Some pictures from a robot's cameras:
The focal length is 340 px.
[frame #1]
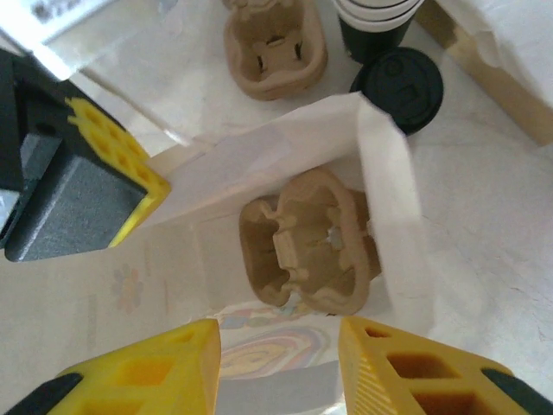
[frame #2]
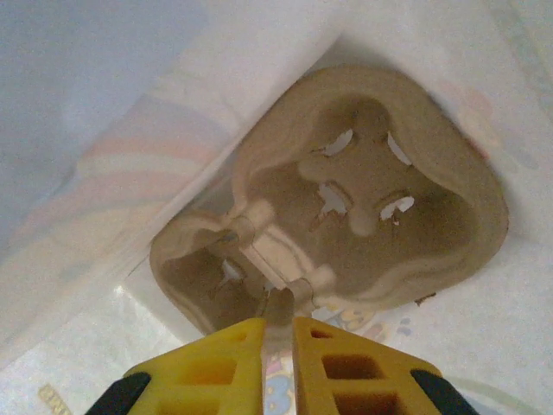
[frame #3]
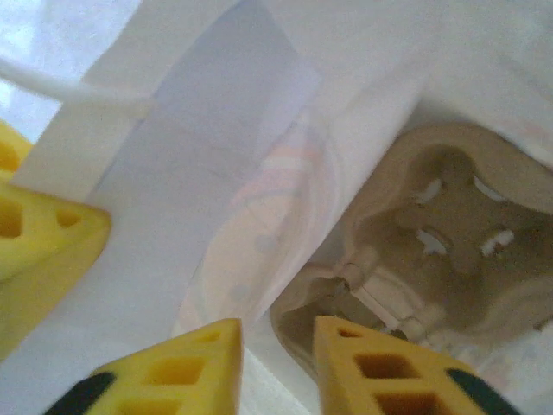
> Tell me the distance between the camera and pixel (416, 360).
67 millimeters
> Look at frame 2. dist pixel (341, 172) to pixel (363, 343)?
45 millimeters
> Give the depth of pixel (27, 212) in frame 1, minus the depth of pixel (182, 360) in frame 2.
52 millimeters
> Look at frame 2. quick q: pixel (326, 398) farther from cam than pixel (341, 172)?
no
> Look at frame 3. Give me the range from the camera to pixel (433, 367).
63 millimeters
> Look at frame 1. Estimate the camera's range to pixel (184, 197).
188 millimeters
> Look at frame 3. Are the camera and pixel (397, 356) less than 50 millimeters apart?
no
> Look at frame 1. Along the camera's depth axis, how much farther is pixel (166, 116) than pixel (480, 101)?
81 millimeters
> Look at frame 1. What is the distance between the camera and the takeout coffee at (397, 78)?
327 millimeters
